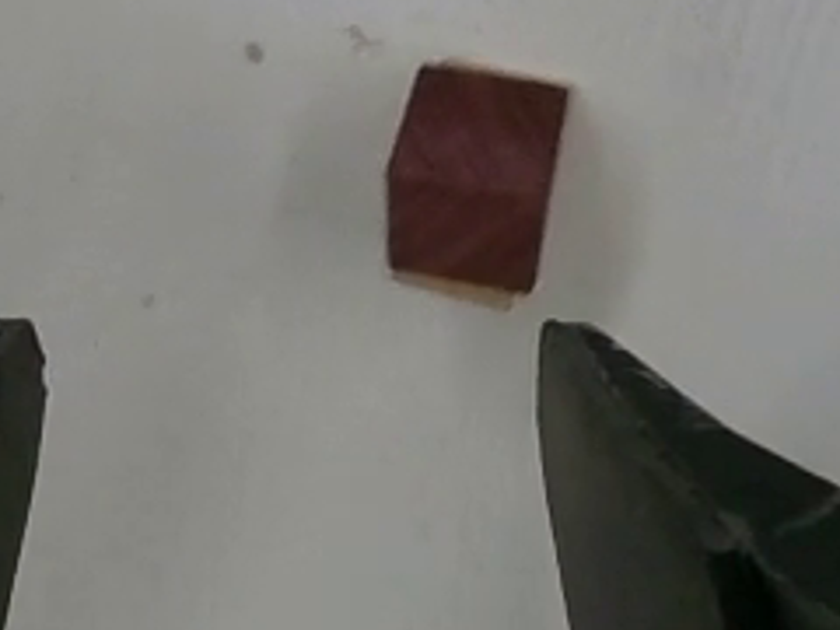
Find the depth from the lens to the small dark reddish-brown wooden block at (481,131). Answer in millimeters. 256mm
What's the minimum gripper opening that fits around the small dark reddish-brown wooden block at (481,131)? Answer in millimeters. 30mm
